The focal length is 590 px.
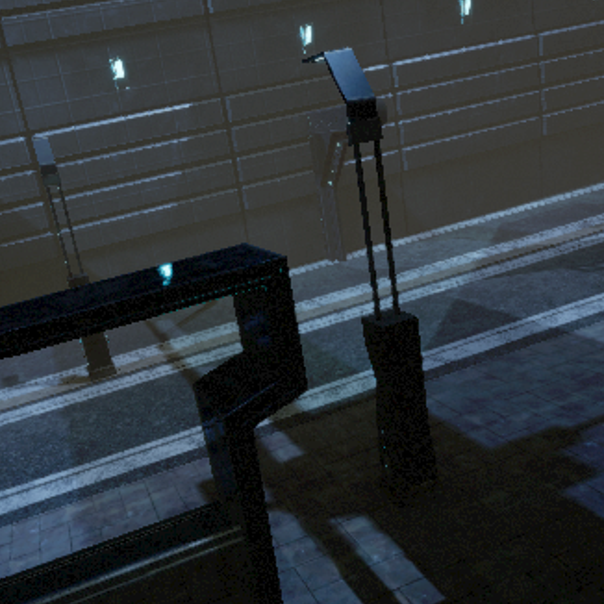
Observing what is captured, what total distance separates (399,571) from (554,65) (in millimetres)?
21522

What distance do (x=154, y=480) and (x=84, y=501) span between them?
1130 mm

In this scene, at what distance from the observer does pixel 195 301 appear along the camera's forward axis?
5444mm

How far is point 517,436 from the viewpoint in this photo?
932 centimetres

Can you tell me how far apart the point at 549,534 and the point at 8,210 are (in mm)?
15082

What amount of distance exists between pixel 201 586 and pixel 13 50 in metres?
15.0

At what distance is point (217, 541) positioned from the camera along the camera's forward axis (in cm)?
625

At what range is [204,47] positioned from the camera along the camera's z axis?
17684 mm

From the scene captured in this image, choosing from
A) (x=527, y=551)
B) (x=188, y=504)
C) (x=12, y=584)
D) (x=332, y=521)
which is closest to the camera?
(x=12, y=584)

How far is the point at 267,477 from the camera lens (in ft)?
29.3

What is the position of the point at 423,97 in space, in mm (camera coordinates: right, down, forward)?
(3913, -6995, 21210)

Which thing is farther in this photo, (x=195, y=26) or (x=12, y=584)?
(x=195, y=26)

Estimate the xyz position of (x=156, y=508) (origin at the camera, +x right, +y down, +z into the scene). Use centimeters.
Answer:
(-216, 302, 846)

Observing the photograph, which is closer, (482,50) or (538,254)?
(538,254)

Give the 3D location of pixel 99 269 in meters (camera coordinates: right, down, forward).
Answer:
(-6.37, -1.01, 17.61)

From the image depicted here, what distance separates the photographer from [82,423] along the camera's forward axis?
11341 mm

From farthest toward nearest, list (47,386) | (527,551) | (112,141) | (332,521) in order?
(112,141) > (47,386) > (332,521) > (527,551)

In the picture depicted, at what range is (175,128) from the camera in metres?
17.6

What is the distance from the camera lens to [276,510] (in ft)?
26.8

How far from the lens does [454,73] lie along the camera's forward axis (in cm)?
2156

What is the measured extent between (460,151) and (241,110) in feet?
27.4

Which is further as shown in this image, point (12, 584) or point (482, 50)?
point (482, 50)

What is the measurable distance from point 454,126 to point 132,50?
37.8 ft
